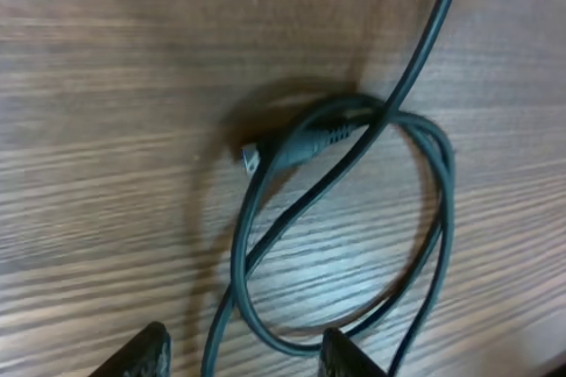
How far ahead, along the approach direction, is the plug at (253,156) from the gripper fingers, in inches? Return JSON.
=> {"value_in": 2.6}
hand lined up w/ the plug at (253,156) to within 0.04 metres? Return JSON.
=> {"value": true}
